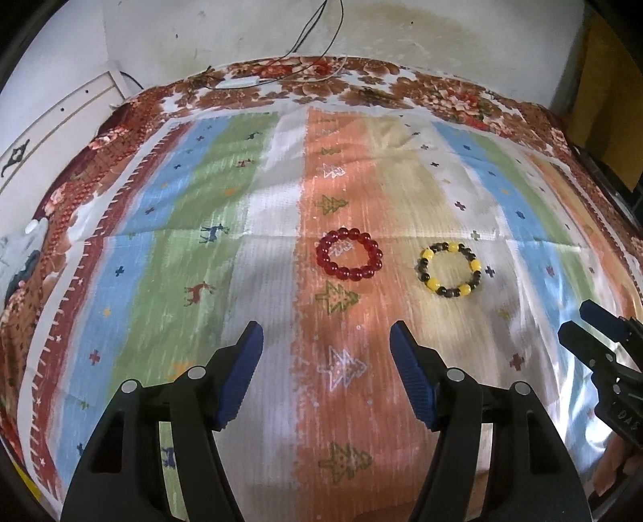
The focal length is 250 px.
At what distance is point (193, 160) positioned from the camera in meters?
0.372

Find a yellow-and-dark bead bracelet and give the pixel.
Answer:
[449, 270]

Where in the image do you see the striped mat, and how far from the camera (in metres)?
(257, 257), 0.255 metres

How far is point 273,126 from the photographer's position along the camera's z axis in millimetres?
439

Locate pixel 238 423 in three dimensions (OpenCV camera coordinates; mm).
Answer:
(-68, 124, 155)

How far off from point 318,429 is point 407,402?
7.7 centimetres

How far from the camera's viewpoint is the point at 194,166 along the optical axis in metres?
0.359

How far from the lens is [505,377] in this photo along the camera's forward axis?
0.599 feet

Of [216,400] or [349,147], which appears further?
[349,147]

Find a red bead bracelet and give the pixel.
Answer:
(349,254)

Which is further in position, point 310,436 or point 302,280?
point 302,280

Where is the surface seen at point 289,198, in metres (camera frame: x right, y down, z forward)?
(-0.048, -0.087, 0.312)

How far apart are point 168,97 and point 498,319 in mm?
1023

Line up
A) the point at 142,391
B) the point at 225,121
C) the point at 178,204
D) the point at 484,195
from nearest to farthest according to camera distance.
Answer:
the point at 142,391 < the point at 178,204 < the point at 484,195 < the point at 225,121

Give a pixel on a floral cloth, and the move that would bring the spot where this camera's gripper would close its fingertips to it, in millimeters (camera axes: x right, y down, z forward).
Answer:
(454, 98), offset (439, -600, 485)

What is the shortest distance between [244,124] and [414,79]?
610 millimetres

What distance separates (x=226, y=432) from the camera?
0.148m

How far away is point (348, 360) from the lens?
199 millimetres

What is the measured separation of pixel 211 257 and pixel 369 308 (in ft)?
0.575

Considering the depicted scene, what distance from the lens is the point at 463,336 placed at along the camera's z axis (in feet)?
0.695

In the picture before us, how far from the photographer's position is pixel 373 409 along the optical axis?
0.174 metres
